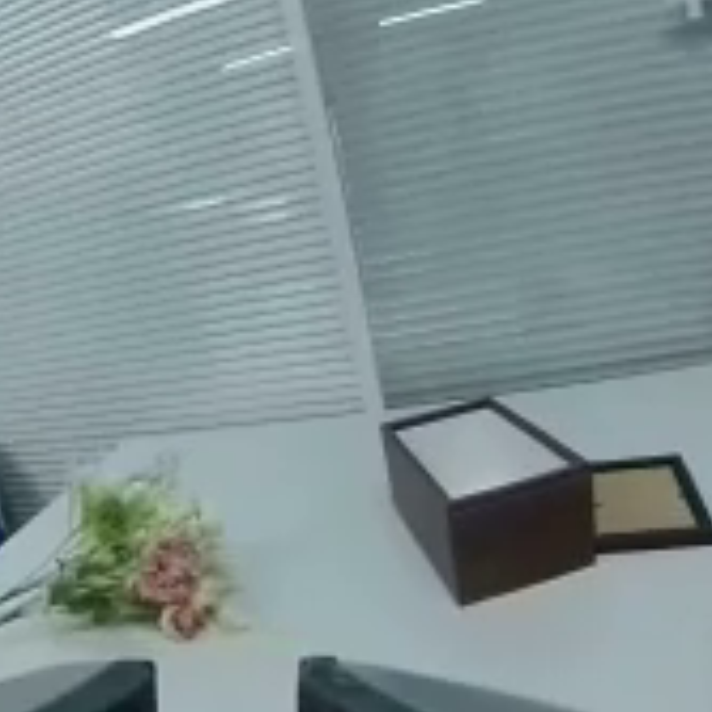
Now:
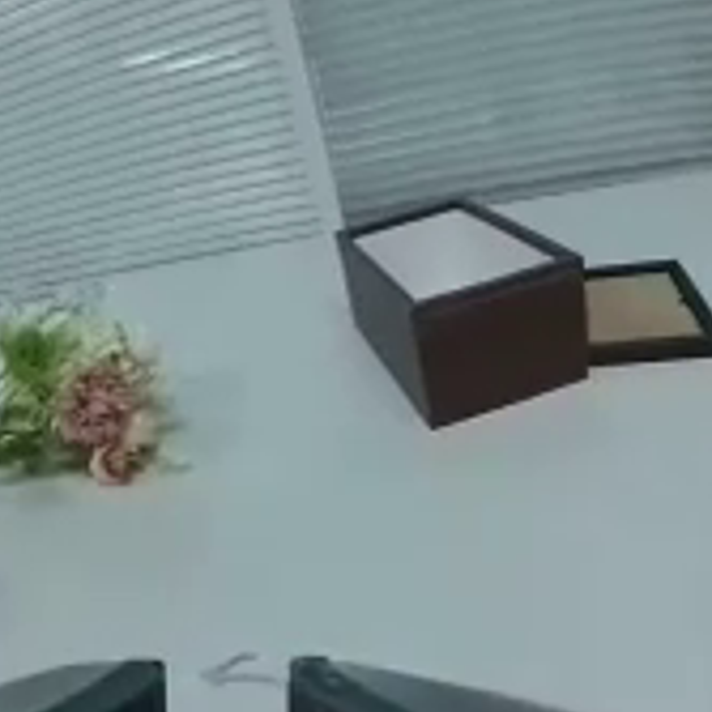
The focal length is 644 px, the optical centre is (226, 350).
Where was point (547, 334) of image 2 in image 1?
[560, 529]
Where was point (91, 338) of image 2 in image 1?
[167, 509]
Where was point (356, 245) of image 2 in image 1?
[397, 437]
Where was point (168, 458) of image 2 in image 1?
[228, 619]
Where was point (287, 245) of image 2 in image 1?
[335, 415]
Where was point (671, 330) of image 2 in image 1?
[669, 521]
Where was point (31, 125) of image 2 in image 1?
[100, 283]
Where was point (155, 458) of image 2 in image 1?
[217, 618]
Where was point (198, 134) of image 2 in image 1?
[253, 306]
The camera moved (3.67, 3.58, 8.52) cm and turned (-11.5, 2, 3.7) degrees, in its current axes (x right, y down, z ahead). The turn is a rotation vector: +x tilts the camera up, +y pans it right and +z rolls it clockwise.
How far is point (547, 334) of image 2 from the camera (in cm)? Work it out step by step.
In image 1: (560, 529)
Lens distortion: too large to triangulate
Depth ~ 41.1 cm
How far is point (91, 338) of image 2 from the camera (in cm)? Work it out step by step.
In image 1: (167, 509)
Lens distortion: small
With the camera's turn undone = (167, 509) rotated by (11.5, -2, -3.7) degrees = (152, 381)
Shift in x = 152 - 91 = 61 px
Pixels from centre = 152 - 226 = -74 px
Depth = (focal length * move right - pixels from centre * move ahead) / shift = (644 * 3.67 - (-74) * 8.52) / 61 = (2363.48 - (-630.48)) / 61 = 2993.96 / 61 = 49.1 cm
